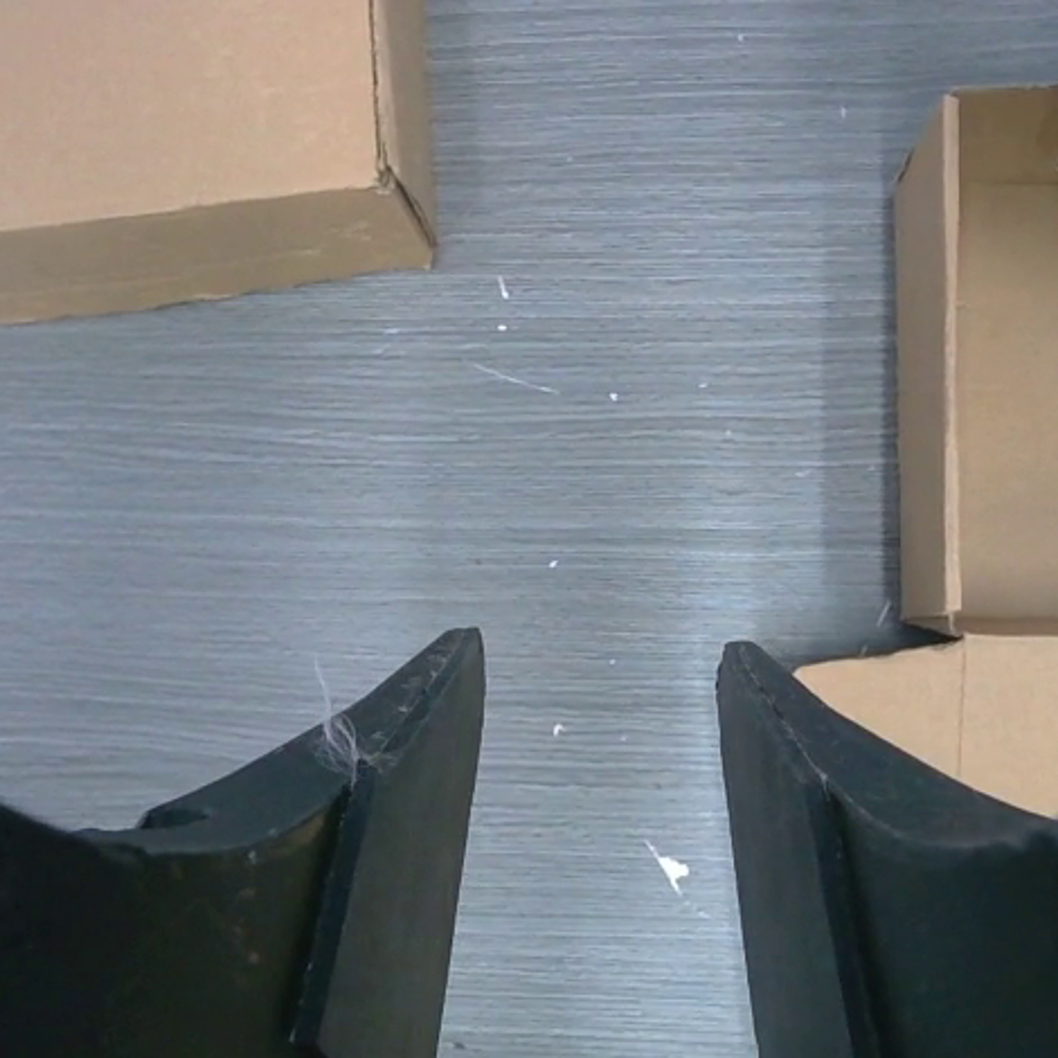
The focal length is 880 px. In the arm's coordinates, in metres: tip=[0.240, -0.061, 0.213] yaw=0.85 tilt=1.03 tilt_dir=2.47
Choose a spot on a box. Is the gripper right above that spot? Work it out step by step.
Box: at (100, 156)
Going straight down, the gripper lands at: (629, 661)
Error right in the picture ~ -0.195 m
Error up in the picture ~ 0.181 m
Picture right, in the arm's axes = (cos(yaw), sin(yaw)) = (cos(0.85), sin(0.85)) = (0.660, 0.751)
Picture up, in the arm's axes = (-sin(yaw), cos(yaw)) = (-0.751, 0.660)
Move = error right * picture right + error up * picture up = -0.195 * (0.660, 0.751) + 0.181 * (-0.751, 0.660) = (-0.265, -0.027) m
Goal = tip + move = (0.240, -0.061) + (-0.265, -0.027) = (-0.025, -0.088) m
Distance to move = sqrt((-0.265)**2 + (-0.027)**2) = 0.266 m
Lined up (within 0.02 m)? 0.266 >= 0.02, so no
